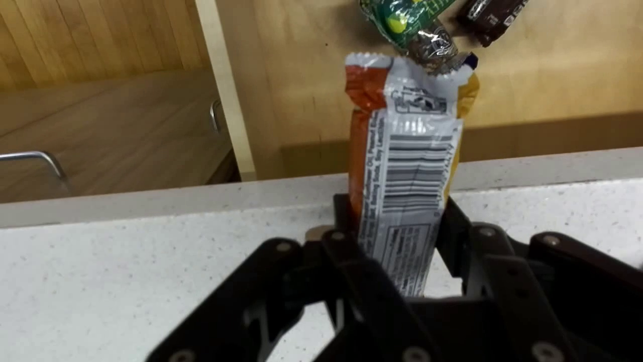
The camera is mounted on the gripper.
**So how far away from us is the wrapped snack bar at (411, 173) in this picture?**
approximately 0.138 m

**So how far away from us is point (206, 180) in this picture?**
approximately 0.301 m

**So how far away from us is point (380, 116) in this picture?**
approximately 0.130 m

**So how far away from us is the open drawer at (301, 95) in this picture?**
approximately 0.337 m

